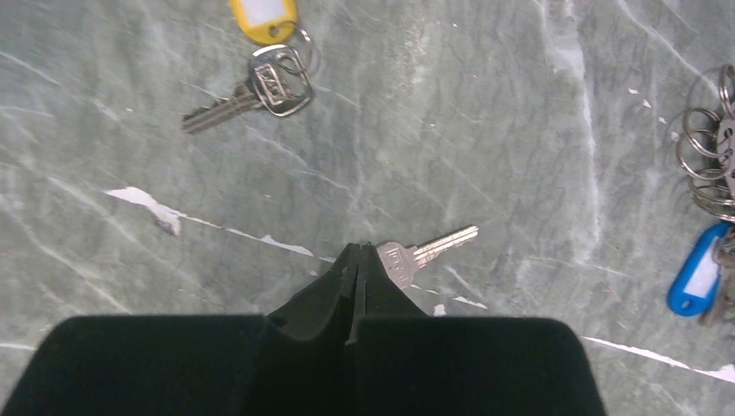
Kindly provide the distance between the yellow-tagged key located at <258, 79> and point <107, 204>. [meters]

0.082

What's the camera depth reading for the blue-tagged key located at <698, 279>? [meters]

0.177

What's the length of the vector from the bare silver key located at <423, 250> to the blue-tagged key located at <698, 279>? [meters]

0.134

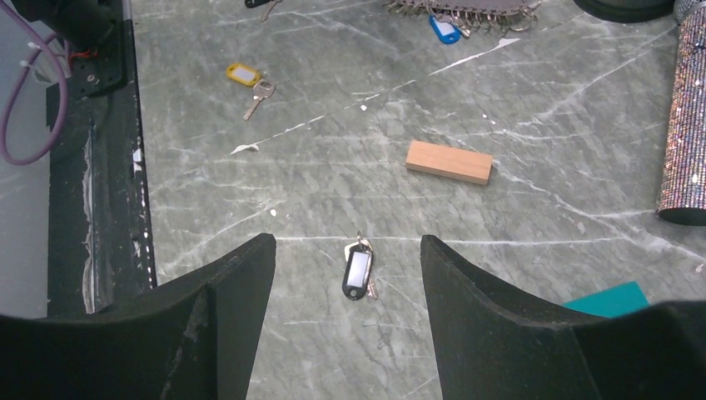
Kindly provide the distance between point <325, 72> and the black-tagged key located at <358, 270>. [meters]

0.224

What's the camera depth reading for the black-tagged key located at <358, 270>? [meters]

0.320

What's the length of the vector from the teal block located at <608, 298> to point <663, 79>? [meters]

0.216

